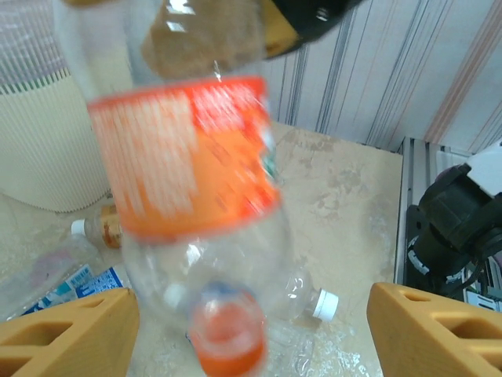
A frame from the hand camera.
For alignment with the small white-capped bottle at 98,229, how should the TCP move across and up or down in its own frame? left 19.2 cm, then down 14.6 cm
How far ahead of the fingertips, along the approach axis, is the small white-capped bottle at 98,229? 25.2 cm
